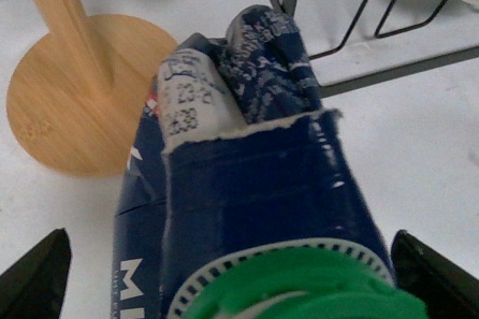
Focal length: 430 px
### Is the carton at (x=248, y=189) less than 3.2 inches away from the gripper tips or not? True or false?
True.

